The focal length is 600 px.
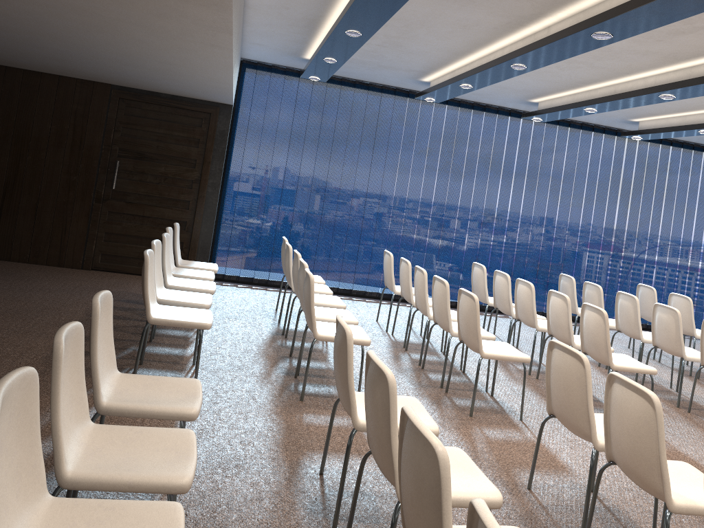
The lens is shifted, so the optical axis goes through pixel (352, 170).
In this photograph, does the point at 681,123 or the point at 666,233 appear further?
the point at 666,233

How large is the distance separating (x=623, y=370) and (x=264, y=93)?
5.74 metres

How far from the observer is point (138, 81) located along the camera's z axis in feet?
23.8

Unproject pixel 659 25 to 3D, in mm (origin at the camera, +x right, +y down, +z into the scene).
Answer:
(2036, -960, 3987)

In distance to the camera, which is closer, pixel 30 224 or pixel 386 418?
pixel 386 418

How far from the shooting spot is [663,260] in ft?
32.2

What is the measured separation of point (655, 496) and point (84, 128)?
7395 millimetres

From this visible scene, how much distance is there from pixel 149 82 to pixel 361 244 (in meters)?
3.70

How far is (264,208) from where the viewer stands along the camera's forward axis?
8.58 meters

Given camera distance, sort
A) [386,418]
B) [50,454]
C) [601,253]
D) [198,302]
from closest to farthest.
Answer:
[386,418]
[50,454]
[198,302]
[601,253]

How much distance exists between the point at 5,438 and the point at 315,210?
23.1ft

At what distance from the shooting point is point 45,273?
727 cm

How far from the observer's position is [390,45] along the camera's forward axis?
649 cm

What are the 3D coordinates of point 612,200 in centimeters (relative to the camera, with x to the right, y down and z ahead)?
(415, 47, 961)

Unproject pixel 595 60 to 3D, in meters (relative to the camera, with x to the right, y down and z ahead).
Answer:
(2.38, -1.08, 5.91)

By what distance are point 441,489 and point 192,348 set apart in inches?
156

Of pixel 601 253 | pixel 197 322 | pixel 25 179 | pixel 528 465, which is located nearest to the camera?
pixel 528 465

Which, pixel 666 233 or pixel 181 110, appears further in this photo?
pixel 666 233

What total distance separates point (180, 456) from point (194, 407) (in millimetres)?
446

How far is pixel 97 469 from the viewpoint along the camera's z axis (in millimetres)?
2053

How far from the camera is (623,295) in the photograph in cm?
651

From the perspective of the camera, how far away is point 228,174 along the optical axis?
27.7ft

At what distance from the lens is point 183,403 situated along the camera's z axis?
2.74 m
